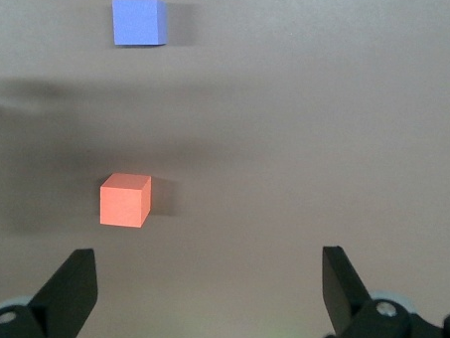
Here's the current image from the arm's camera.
To bring the tool in line with the orange block at pixel (125, 192), nudge it left.
From the fingertips, the distance to the blue block at pixel (138, 18) comes to 41 centimetres.
